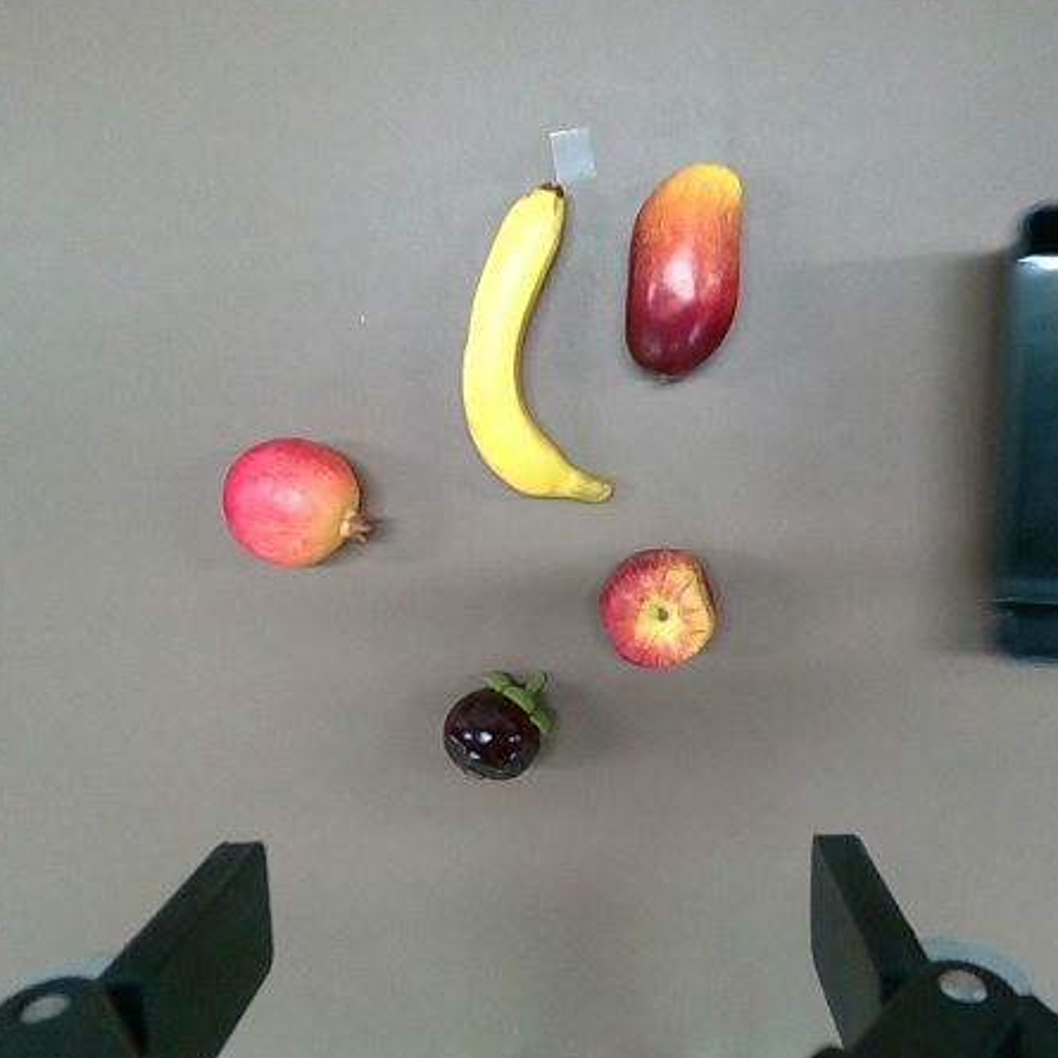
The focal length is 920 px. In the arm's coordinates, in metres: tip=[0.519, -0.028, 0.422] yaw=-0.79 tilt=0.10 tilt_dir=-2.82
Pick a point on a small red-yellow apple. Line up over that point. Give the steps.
Small red-yellow apple: at (662, 607)
Spot straight below the gripper: (618, 488)
Offset right in the image: about 0.026 m
Offset up in the image: about -0.061 m
Image right, in the arm's axes = (cos(yaw), sin(yaw)) = (cos(-0.79), sin(-0.79)) = (0.704, -0.710)
Image up, in the arm's axes = (-sin(yaw), cos(yaw)) = (0.710, 0.704)
Move = offset right * image right + offset up * image up = 0.026 * (0.704, -0.710) + (-0.061) * (0.710, 0.704) = (-0.025, -0.061) m
Target = tip + move = (0.519, -0.028) + (-0.025, -0.061) = (0.494, -0.089) m
Length of the move = sqrt((-0.025)^2 + (-0.061)^2) = 0.066 m
Already lined up (within 0.02 m)? 0.066 >= 0.02, so no
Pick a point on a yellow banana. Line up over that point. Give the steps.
Yellow banana: at (507, 350)
Spot straight below the gripper: (618, 488)
Offset right in the image: about -0.063 m
Offset up in the image: about 0.087 m
Image right, in the arm's axes = (cos(yaw), sin(yaw)) = (cos(-0.79), sin(-0.79)) = (0.704, -0.710)
Image up, in the arm's axes = (-sin(yaw), cos(yaw)) = (0.710, 0.704)
Move = offset right * image right + offset up * image up = -0.063 * (0.704, -0.710) + 0.087 * (0.710, 0.704) = (0.017, 0.106) m
Target = tip + move = (0.519, -0.028) + (0.017, 0.106) = (0.536, 0.078) m
Length of the move = sqrt(0.017^2 + 0.106^2) = 0.107 m
Already lined up (within 0.02 m)? 0.107 >= 0.02, so no
